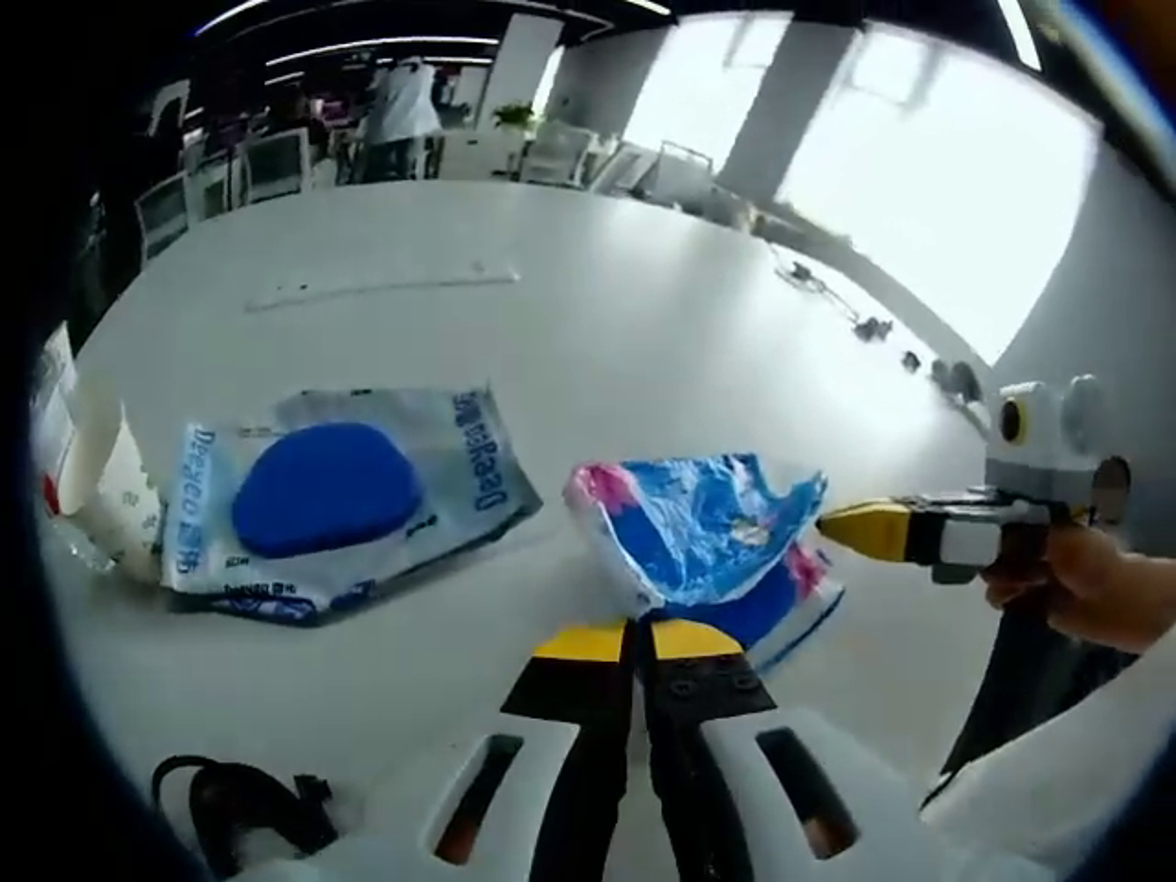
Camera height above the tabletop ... 175 mm.
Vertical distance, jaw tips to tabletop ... 55 mm.
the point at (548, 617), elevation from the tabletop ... 0 mm.
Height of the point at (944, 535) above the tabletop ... 99 mm.
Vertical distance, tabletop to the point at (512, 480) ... 24 mm.
